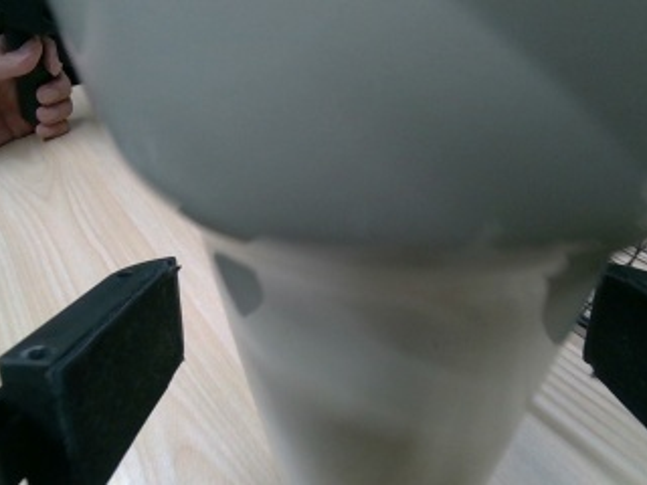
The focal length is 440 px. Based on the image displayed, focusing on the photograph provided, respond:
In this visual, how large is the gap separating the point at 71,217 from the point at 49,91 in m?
0.135

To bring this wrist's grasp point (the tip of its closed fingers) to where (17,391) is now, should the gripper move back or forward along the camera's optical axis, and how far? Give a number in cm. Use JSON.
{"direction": "back", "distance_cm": 5.2}

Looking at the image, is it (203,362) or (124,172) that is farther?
(124,172)

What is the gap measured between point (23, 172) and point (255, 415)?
287mm

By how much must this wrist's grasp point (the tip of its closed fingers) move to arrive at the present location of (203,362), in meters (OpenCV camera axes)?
(-0.068, 0.049, 0.092)

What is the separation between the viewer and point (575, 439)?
0.168m

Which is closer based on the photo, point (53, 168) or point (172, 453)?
point (172, 453)

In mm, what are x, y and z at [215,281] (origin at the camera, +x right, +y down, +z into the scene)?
(-58, 21, 240)

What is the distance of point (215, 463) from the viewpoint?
16.9 centimetres

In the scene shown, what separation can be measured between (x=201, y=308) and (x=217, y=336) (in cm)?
2.2

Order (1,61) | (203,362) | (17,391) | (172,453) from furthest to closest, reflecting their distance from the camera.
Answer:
1. (1,61)
2. (203,362)
3. (172,453)
4. (17,391)

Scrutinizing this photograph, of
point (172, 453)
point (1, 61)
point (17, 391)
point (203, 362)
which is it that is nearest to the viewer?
point (17, 391)

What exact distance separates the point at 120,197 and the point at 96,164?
0.192 ft

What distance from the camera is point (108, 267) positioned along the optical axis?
257mm

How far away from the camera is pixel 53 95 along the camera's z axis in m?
0.363

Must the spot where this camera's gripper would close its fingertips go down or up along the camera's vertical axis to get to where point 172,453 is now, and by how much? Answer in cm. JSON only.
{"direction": "down", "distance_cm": 7.6}

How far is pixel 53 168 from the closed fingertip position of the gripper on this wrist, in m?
0.330

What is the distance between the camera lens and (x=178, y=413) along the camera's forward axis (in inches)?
7.31

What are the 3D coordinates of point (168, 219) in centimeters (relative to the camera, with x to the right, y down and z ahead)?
(-10.0, -1.5, 28.9)

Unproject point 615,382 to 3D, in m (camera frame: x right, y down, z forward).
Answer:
(0.054, 0.026, 0.079)

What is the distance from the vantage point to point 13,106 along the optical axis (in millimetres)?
369

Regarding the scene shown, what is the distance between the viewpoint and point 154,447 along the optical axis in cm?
17.5

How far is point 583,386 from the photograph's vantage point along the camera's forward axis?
0.185 meters

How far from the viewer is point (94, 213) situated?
298mm

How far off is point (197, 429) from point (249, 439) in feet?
0.074

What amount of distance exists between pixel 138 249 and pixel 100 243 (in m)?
0.027
